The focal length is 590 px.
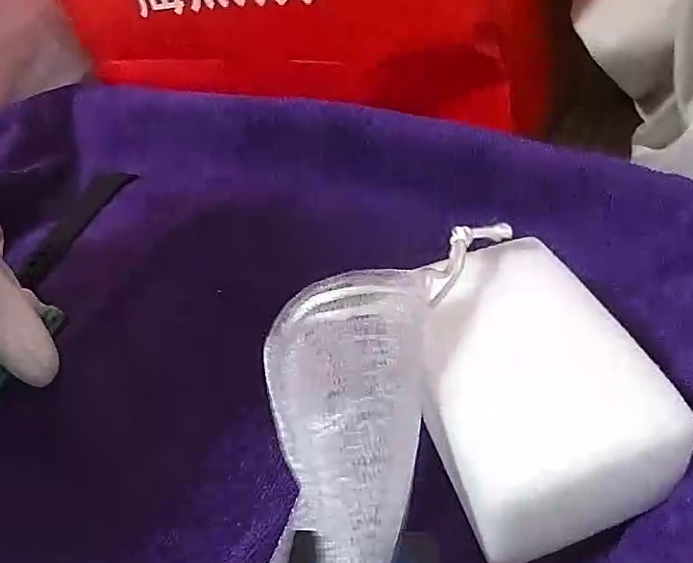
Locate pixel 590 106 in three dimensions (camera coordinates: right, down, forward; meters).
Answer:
(0.109, -0.084, 0.248)

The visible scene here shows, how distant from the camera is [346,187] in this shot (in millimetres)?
226

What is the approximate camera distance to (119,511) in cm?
15.8

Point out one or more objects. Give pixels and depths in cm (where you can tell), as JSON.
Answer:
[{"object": "clear mesh drawstring pouch", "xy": [347, 418]}, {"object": "white sponge block", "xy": [550, 400], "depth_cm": 11.2}, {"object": "purple towel", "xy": [175, 342], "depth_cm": 19.8}]

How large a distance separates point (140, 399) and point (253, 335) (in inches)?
1.70

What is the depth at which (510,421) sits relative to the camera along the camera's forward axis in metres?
0.111

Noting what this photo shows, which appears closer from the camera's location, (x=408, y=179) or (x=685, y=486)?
(x=685, y=486)

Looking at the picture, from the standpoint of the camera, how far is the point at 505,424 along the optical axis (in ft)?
0.362

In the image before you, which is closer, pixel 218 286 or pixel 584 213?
pixel 584 213

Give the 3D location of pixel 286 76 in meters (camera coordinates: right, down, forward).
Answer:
(-0.024, -0.084, 0.229)

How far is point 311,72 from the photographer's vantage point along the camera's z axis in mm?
222

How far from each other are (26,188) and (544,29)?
248mm

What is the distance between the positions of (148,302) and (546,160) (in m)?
0.149

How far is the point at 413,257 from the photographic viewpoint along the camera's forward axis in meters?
0.198

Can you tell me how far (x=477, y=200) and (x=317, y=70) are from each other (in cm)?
8.0

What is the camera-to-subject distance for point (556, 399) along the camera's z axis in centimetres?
11.2

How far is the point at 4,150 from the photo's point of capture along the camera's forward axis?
270mm

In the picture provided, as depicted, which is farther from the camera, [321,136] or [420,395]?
[321,136]
